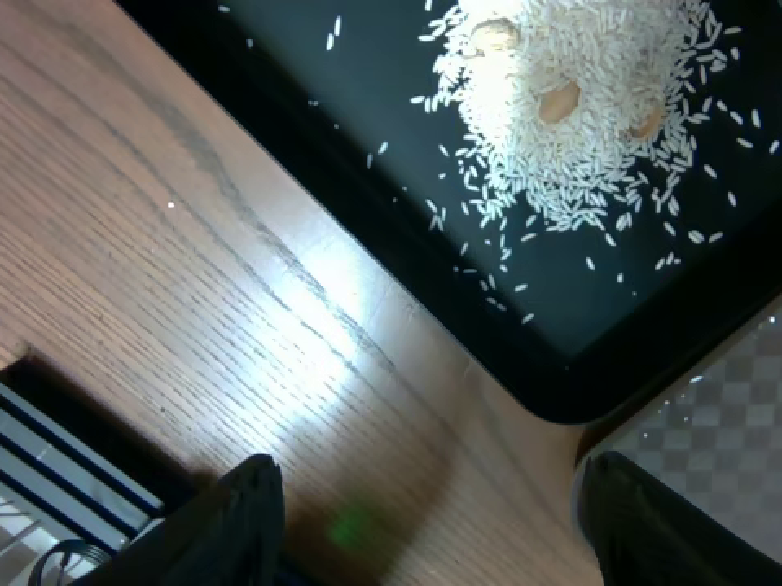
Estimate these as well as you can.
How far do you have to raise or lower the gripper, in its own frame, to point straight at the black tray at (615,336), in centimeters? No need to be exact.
5 centimetres down.
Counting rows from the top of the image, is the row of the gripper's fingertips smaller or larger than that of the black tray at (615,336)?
Larger.
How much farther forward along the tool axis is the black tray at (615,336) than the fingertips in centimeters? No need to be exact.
14 centimetres.
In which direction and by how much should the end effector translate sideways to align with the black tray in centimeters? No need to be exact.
9 centimetres to the right.
